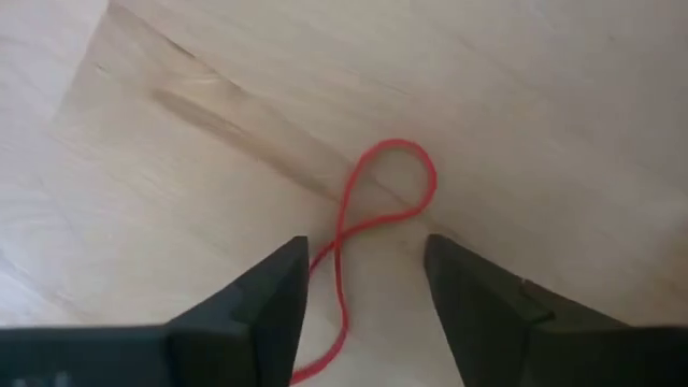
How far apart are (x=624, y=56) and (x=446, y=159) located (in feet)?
0.158

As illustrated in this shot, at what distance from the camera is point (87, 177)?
0.100 meters

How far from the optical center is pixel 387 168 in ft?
0.305

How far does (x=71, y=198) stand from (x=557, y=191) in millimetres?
135

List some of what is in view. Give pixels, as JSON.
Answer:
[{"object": "red rubber band", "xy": [371, 220]}]

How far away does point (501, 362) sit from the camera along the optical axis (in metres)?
0.071

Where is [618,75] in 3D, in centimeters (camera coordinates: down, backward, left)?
(-2.9, -8.5, -6.7)

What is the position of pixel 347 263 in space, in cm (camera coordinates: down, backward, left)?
(2.0, -9.9, -0.1)

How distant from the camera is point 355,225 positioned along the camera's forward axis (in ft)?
0.317

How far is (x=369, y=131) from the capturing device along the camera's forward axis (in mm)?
92

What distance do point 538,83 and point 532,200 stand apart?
30mm

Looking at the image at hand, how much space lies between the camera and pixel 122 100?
9.5 cm

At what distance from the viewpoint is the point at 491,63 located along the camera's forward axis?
0.283 feet

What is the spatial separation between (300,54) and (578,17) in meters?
0.068

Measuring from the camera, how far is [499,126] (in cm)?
8.9
